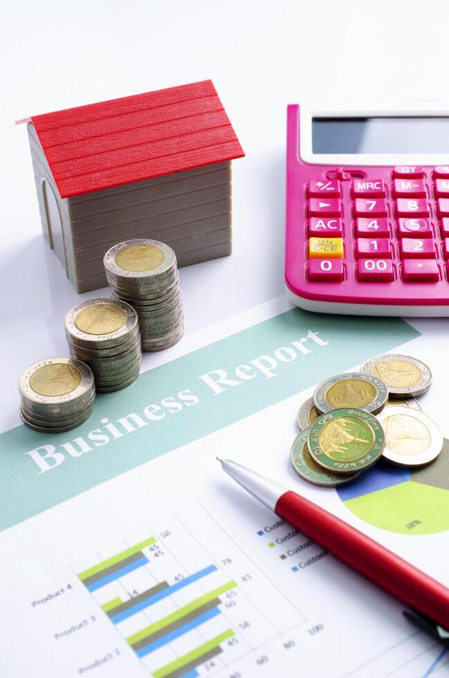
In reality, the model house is 0.07 meters wide.
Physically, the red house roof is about 0.07 meters in length.
